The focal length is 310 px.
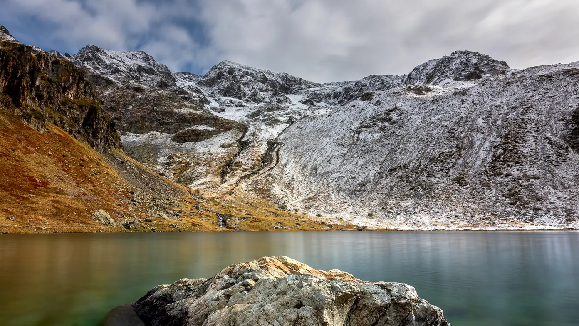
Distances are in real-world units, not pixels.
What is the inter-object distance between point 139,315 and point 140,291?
538cm

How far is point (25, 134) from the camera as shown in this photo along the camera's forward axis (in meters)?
75.7

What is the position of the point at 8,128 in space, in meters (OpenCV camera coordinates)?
(-70.29, -8.49, 74.15)

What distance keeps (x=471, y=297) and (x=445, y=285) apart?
129 inches

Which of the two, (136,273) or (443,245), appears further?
(443,245)

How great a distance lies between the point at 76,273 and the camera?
904 inches

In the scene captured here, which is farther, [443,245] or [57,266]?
[443,245]

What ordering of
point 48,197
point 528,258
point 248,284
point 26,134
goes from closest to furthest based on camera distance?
point 248,284, point 528,258, point 48,197, point 26,134

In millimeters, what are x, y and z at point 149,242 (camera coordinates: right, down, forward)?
(-21838, 12387, 46373)

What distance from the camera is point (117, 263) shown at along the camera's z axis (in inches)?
1102

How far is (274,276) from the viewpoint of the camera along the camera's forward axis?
14.2m

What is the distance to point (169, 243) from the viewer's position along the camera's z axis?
149ft

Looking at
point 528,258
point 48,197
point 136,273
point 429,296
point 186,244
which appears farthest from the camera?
point 48,197

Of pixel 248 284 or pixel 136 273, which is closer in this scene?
pixel 248 284

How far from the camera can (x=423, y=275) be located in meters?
26.0

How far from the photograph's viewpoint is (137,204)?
74427 millimetres

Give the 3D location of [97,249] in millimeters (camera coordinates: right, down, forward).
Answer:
(-23657, 10664, 36251)

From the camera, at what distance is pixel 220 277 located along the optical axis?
1450cm

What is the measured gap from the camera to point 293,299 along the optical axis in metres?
11.1

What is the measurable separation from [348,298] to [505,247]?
1750 inches

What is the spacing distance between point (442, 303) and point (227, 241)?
1521 inches

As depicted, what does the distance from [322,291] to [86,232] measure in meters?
60.2

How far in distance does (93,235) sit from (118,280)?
39338 millimetres
